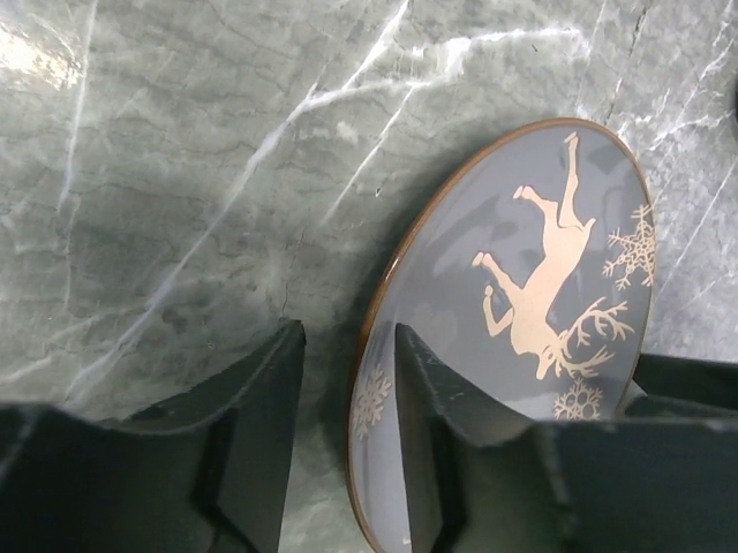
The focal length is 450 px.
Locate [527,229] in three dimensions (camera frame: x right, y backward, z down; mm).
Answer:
(71, -201, -22)

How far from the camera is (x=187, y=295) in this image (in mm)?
130

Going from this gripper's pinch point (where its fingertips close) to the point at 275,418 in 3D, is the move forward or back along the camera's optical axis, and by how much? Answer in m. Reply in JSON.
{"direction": "back", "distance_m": 0.046}

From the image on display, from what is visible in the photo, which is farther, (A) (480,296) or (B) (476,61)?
(A) (480,296)

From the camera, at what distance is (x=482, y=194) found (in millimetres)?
181

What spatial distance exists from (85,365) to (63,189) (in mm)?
46

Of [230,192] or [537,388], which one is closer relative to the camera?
[230,192]

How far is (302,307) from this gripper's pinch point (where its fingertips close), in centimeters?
1.9

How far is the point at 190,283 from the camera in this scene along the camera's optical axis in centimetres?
13.0

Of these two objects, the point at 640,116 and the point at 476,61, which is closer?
the point at 476,61

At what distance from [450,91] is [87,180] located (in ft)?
0.413

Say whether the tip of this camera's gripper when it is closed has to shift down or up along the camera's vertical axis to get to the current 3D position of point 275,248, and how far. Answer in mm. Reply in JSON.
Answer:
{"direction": "up", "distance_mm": 28}

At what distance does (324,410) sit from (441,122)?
117mm

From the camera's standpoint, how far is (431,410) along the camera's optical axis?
0.078m

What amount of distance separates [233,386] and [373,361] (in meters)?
0.082

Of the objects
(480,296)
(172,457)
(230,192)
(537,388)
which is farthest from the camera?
(537,388)

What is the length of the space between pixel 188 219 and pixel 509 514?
4.41 inches

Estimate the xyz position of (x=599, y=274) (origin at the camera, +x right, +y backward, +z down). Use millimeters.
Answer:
(124, -241, -3)

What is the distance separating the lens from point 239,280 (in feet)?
0.454

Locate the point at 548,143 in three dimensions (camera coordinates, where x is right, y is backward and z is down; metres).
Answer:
(0.077, -0.192, -0.058)

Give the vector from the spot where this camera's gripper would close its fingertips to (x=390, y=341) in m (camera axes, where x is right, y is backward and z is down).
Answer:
(0.015, -0.022, 0.006)

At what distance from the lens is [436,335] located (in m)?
0.186

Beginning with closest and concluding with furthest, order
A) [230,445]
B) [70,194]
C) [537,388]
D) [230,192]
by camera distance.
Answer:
[230,445] → [70,194] → [230,192] → [537,388]

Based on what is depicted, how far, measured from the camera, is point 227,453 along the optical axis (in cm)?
7.0

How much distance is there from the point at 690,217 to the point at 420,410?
0.346 meters

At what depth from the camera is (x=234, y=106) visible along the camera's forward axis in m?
0.126

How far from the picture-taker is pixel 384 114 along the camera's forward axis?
155mm
